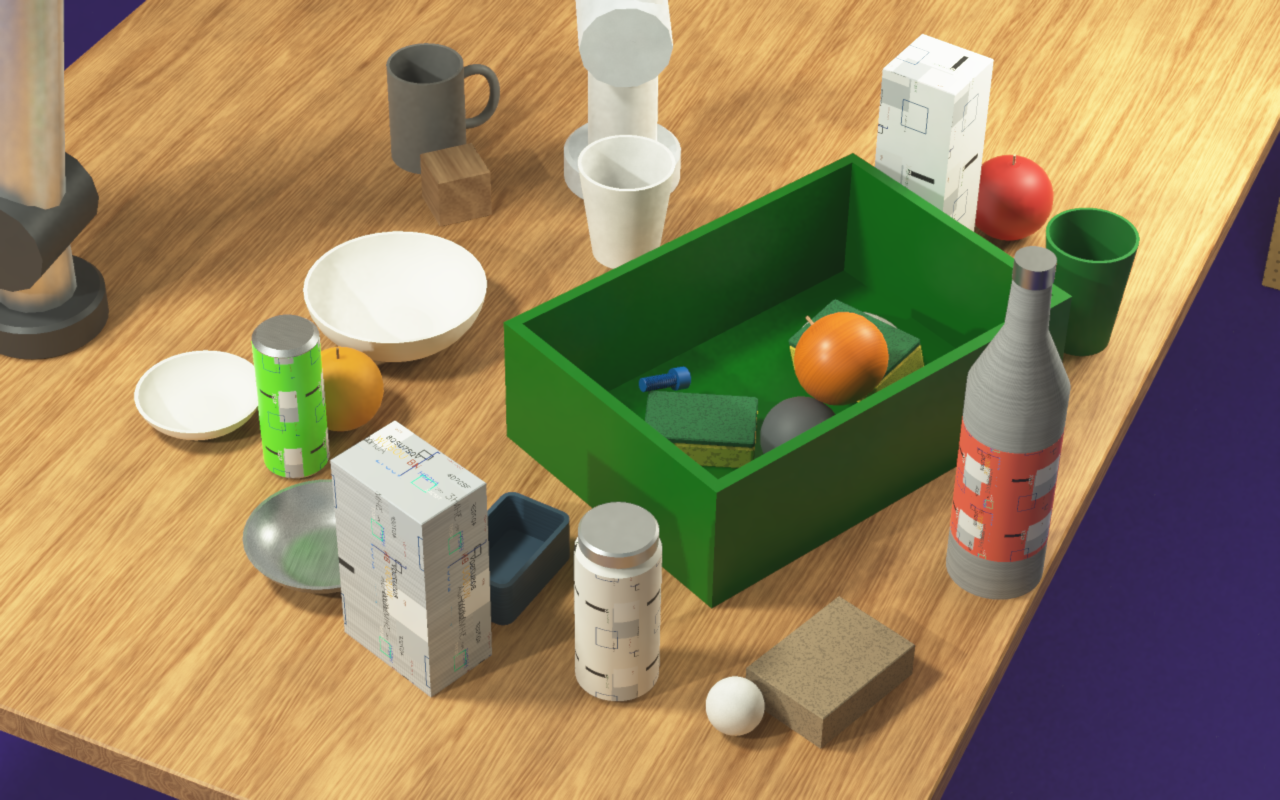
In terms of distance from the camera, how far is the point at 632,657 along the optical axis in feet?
6.383

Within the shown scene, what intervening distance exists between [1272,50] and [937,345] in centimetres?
61.0

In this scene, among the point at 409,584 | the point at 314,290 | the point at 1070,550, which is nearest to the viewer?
the point at 409,584

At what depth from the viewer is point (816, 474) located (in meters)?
2.055

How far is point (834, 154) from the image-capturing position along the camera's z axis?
2.526 metres

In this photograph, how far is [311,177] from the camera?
2487 mm

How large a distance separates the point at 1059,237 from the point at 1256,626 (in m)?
0.945

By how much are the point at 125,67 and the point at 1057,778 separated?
1.232 m

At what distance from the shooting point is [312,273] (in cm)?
229.4

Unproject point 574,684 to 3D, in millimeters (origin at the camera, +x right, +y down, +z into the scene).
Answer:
(-49, 212, 1993)

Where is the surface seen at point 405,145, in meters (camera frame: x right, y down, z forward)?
(-0.217, -0.236, 2.478)

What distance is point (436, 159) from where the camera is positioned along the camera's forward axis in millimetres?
2425

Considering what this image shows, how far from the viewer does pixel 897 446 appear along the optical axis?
2111 mm

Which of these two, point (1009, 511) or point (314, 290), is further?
point (314, 290)

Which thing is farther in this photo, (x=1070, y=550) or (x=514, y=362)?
(x=1070, y=550)

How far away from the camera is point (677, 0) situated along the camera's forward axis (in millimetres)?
2733

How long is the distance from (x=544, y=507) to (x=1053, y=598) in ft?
3.815
